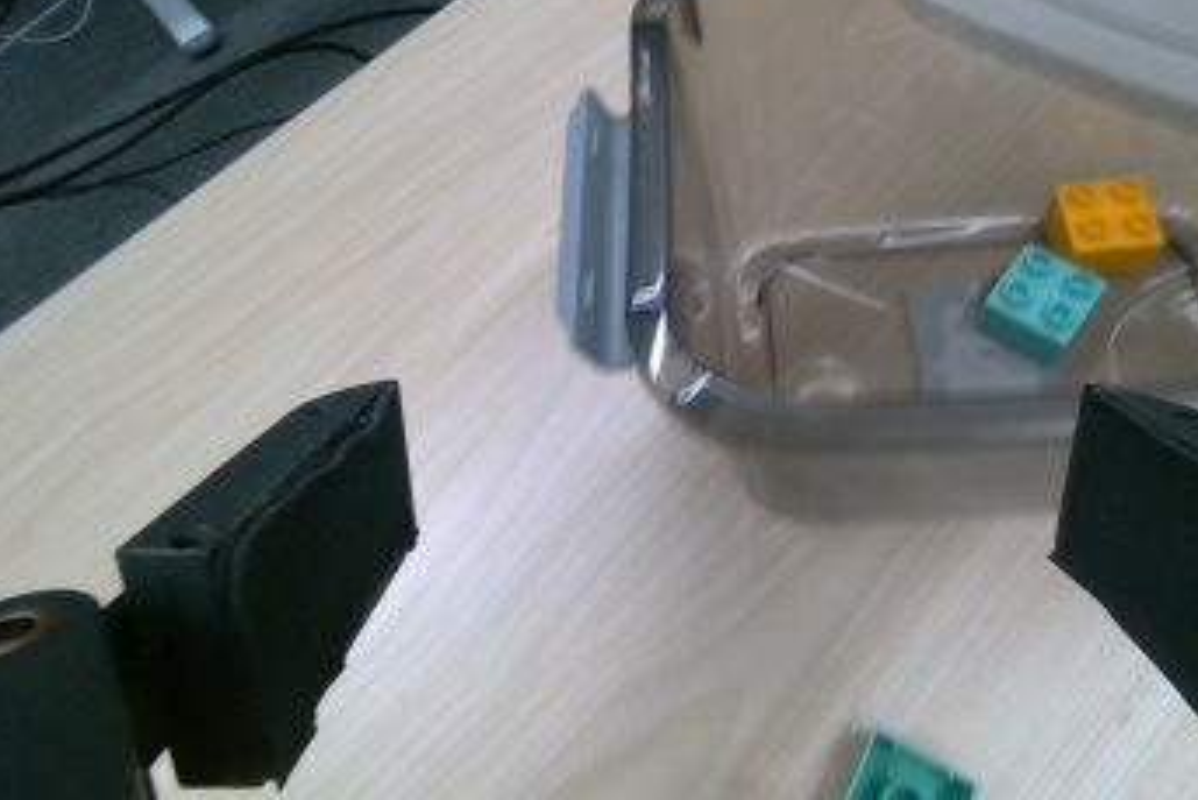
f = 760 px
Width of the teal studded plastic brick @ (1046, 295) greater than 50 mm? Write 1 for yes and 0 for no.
0
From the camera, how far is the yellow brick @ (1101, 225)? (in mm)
285 mm
